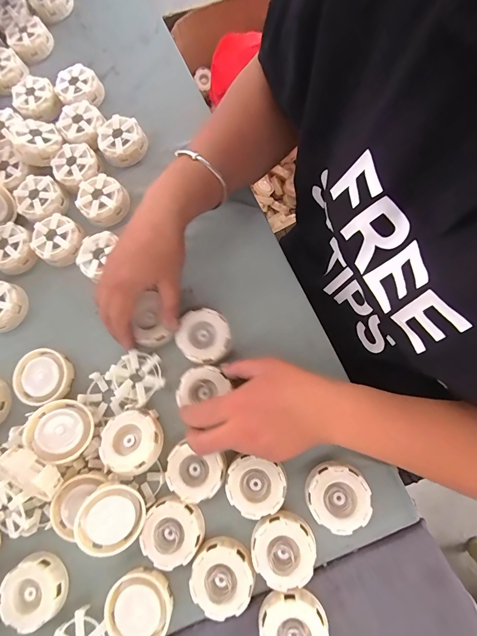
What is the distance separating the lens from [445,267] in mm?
230

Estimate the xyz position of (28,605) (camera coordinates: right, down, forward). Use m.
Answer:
(-0.208, 0.285, 0.321)

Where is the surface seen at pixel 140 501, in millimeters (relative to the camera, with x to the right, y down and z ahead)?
(-101, 189, 334)

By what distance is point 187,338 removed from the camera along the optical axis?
1.203ft

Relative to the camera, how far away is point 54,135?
1.412 ft

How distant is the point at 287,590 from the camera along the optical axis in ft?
1.004

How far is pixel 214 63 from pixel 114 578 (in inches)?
40.10

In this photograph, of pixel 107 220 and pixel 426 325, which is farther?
pixel 107 220

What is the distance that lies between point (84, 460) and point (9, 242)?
0.930 ft

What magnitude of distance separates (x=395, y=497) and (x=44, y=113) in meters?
0.653

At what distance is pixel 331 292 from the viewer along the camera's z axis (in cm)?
39.4

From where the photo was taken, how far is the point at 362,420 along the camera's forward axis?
281mm

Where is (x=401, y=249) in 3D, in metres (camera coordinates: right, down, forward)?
(0.133, -0.056, 0.264)

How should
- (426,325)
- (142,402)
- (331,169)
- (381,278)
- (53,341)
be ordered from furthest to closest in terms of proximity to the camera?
(53,341), (142,402), (331,169), (381,278), (426,325)

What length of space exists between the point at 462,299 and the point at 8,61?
647 mm

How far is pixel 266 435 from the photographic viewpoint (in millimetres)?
282

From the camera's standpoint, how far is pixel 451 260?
22.6cm

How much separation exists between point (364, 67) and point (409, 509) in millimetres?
400

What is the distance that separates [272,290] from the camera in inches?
16.14

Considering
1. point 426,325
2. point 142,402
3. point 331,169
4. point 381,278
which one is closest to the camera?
point 426,325

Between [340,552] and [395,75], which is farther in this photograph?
[340,552]

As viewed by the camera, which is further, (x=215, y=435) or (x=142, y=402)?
(x=142, y=402)

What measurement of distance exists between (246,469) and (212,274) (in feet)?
0.736
